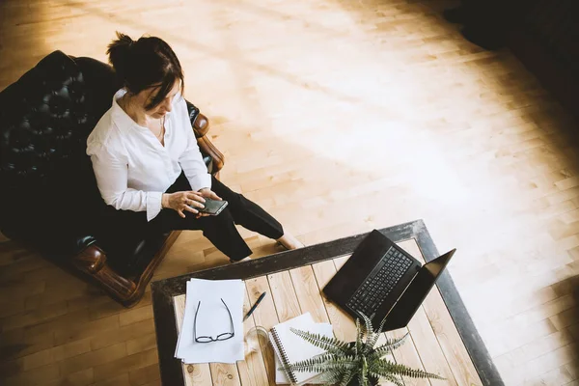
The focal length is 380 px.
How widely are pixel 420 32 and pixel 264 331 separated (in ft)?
9.23

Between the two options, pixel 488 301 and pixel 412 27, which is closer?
pixel 488 301

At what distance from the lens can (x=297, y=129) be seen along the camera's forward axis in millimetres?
2578

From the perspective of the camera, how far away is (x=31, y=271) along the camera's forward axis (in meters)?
2.02

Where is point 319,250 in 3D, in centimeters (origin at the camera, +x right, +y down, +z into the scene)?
(12, 22, 149)

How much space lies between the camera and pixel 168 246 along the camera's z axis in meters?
1.97

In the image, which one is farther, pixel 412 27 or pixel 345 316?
pixel 412 27

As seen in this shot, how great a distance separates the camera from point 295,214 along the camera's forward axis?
2.28 metres

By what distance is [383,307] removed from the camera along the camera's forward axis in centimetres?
137

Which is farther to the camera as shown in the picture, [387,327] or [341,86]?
[341,86]

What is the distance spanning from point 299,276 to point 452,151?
1679mm

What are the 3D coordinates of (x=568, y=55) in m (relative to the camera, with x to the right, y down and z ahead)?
(2.01, -0.99, 2.74)

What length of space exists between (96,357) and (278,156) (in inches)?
58.1

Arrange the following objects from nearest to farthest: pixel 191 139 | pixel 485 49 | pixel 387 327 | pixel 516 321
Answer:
pixel 387 327
pixel 191 139
pixel 516 321
pixel 485 49

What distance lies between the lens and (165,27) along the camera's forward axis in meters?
2.94

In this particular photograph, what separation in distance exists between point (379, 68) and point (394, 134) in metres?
0.61

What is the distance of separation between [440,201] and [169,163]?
1.67 metres

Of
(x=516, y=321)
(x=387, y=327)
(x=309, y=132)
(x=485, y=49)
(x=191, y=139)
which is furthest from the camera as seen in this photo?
(x=485, y=49)

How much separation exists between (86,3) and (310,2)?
1806 millimetres

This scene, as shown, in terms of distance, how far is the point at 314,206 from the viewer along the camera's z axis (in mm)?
2320

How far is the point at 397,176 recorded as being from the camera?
8.11ft

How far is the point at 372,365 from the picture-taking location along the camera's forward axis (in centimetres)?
108

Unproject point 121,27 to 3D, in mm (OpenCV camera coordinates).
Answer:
(-1284, -1262, 2904)
